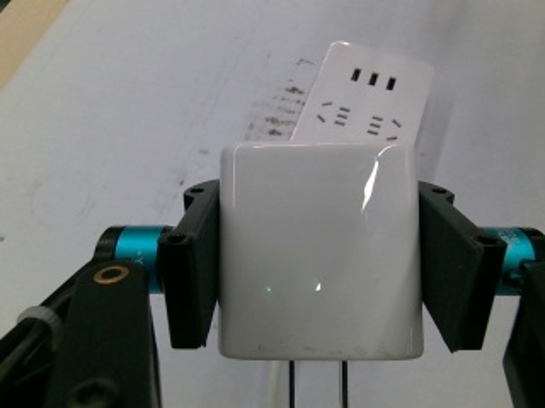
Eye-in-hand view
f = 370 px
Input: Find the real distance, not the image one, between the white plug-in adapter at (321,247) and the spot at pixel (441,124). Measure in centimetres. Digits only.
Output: 26.8
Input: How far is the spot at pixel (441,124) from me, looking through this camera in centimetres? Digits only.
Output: 29.8
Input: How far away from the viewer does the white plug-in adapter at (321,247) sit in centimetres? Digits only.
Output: 7.4
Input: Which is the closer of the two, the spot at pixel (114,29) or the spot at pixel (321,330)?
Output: spot at pixel (321,330)
